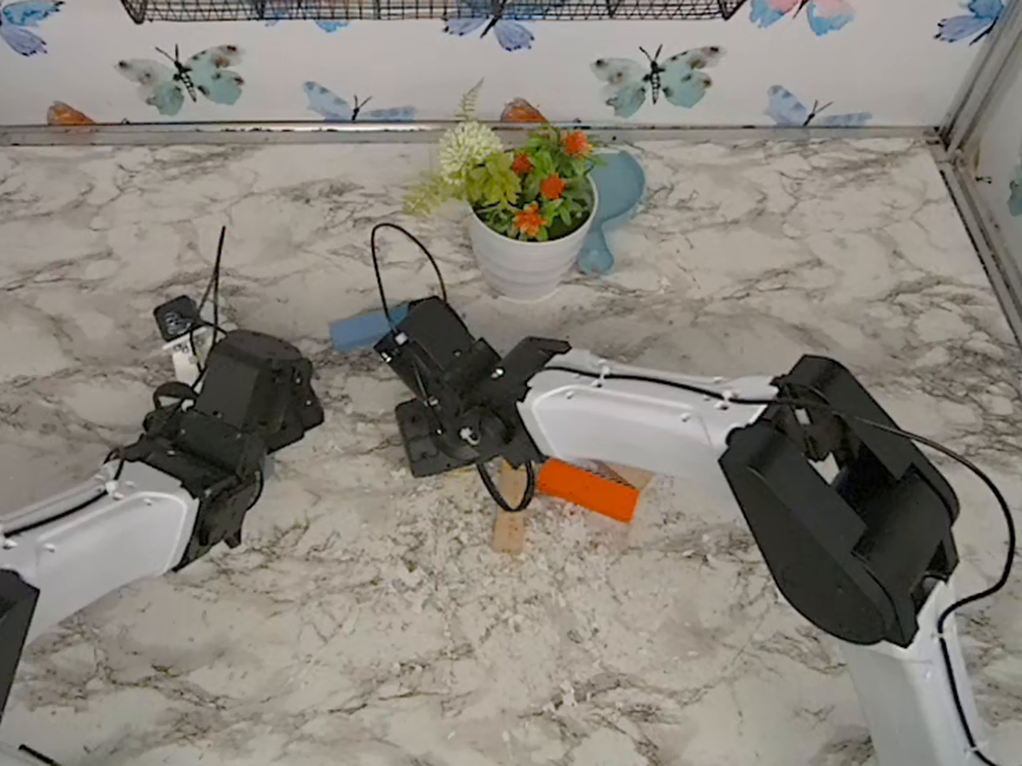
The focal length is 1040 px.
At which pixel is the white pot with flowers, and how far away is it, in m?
(533, 197), 0.991 m
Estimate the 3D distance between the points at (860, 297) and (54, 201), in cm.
88.5
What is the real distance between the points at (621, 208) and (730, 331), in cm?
17.8
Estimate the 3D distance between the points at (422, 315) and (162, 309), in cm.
21.1
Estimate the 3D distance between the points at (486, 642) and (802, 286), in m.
0.51
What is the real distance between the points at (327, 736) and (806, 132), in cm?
88.8
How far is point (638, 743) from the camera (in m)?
0.82
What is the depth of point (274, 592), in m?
0.90
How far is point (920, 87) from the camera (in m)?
1.23
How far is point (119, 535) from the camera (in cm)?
57.6
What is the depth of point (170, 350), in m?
0.82
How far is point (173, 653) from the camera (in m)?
0.86
